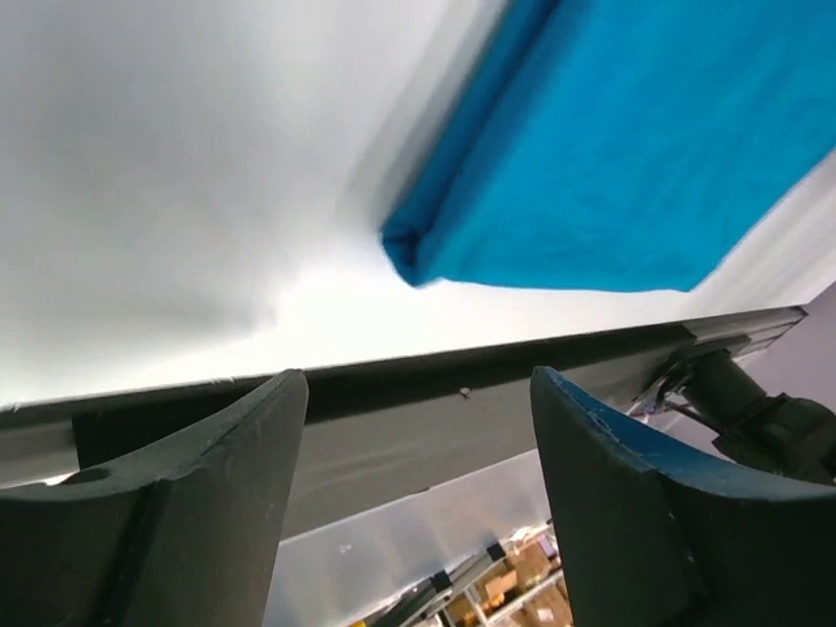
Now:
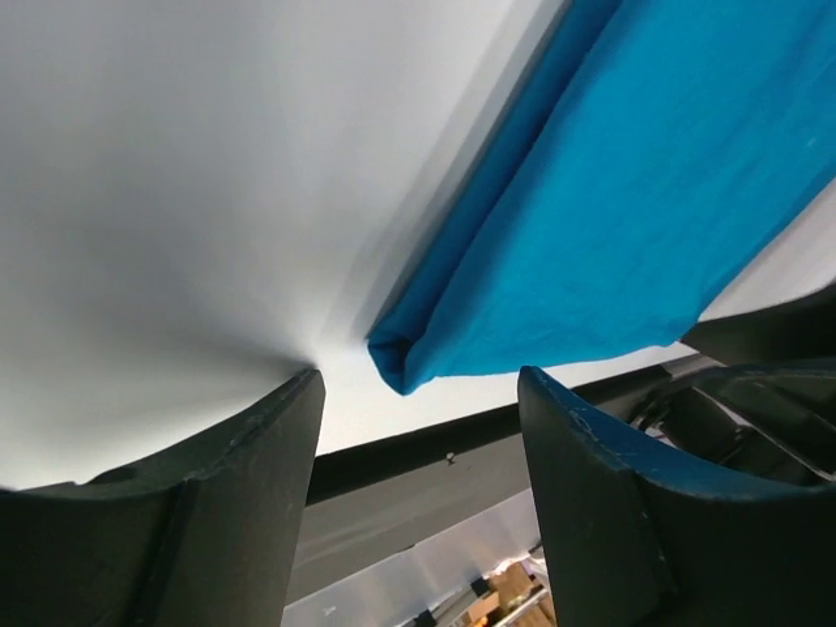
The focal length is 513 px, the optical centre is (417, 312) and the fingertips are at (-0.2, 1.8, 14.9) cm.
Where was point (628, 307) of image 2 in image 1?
[644, 232]
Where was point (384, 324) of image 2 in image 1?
[397, 217]
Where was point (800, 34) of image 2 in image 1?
out of view
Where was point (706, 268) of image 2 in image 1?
[726, 200]
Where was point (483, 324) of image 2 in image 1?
[493, 228]
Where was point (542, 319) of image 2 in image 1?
[555, 233]
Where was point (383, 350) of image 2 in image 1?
[395, 243]
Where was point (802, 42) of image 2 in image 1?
out of view
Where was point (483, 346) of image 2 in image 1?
[495, 251]
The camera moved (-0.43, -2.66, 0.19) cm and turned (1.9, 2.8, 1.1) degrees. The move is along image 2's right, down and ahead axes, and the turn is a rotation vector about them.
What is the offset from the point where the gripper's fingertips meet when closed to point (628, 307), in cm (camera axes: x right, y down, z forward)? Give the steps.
Match in image 1: (644, 232)
Lens distortion: small
Corrected for the turn = (644, 232) rotated by (-1.9, -2.8, -1.1) degrees = (612, 247)
Shift in y = 247 - 307 = -60 px
Pixels from centre = 247 - 312 = -65 px
Depth = (focal length * move down - pixels from centre * move ahead) / shift = (513 * (-2.66) - (-65) * 0.19) / (-60) = (-1364.58 - (-12.35)) / (-60) = -1352.23 / (-60) = 22.5 cm
Right of the camera = (x - centre x) * depth / focal length = (628 - 417) * 22.5 / 513 = 9.3 cm
Down from the camera = (y - centre y) * depth / focal length = (307 - 312) * 22.5 / 513 = -0.2 cm
From the fingertips = (right, down, depth) - fingertips = (9.3, -0.2, 22.5) - (-0.2, 1.8, 14.9) = (9.5, -2.0, 7.6) cm
Would closing now pinch that exact spot? no
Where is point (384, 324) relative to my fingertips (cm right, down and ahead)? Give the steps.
Match in image 1: (397, 217)
Lens distortion: small
Corrected for the turn = (397, 217) rotated by (-1.9, -2.8, -1.1) degrees = (370, 235)
Shift in y = 235 - 324 = -89 px
Pixels from centre = 235 - 312 = -77 px
Depth = (focal length * move down - pixels from centre * move ahead) / shift = (513 * (-2.66) - (-77) * 0.19) / (-89) = (-1364.58 - (-14.63)) / (-89) = -1349.95 / (-89) = 15.2 cm
Right of the camera = (x - centre x) * depth / focal length = (384 - 417) * 15.2 / 513 = -1.0 cm
Down from the camera = (y - centre y) * depth / focal length = (324 - 312) * 15.2 / 513 = 0.4 cm
From the fingertips = (right, down, depth) - fingertips = (-1.0, 0.4, 15.2) - (-0.2, 1.8, 14.9) = (-0.8, -1.4, 0.3) cm
Would closing now pinch that exact spot? maybe
